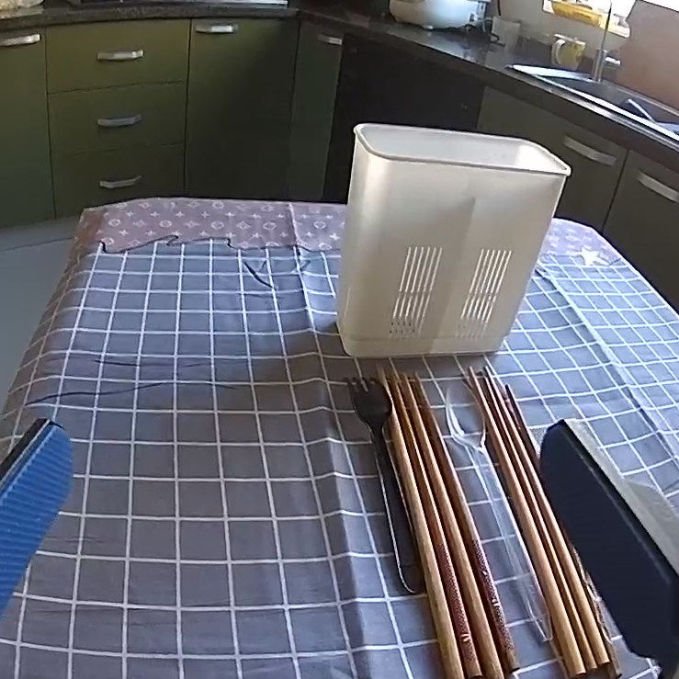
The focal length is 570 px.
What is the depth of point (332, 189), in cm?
190.9
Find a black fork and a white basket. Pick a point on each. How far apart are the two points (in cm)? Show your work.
Black fork: at (372, 403), depth ≈ 36.6 cm
White basket: at (448, 212), depth ≈ 35.1 cm
Difference across the image ≈ 13.4 cm
Depth difference = 36.6 - 35.1 = 1.5 cm
Total distance = sqrt(difference across the image^2 + depth difference^2) = sqrt(13.4^2 + 1.5^2) = 13.5 cm
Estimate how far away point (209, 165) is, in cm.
201.9
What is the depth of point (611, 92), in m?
1.27
